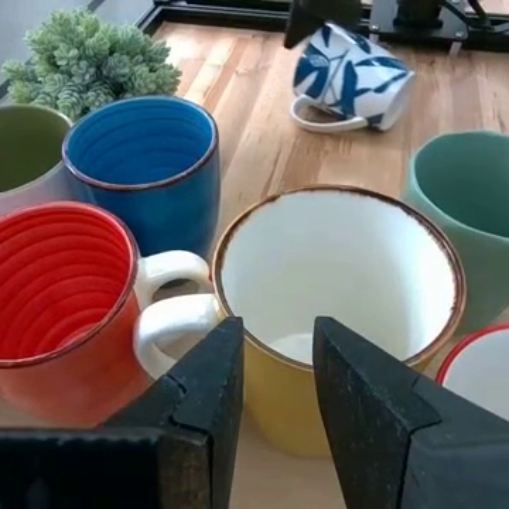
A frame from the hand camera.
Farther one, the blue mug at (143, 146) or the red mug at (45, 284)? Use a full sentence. Ranking the blue mug at (143, 146) and the red mug at (45, 284) by depth, the farther comes out as the blue mug.
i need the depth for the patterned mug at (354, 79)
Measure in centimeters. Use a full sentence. The z-distance from the camera to the patterned mug at (354, 79) is 44.8 centimeters.
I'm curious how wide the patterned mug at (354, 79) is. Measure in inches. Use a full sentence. The width across the patterned mug at (354, 79) works out to 4.7 inches.
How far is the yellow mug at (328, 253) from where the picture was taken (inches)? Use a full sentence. Measured from the camera, the yellow mug at (328, 253) is 8.2 inches away.
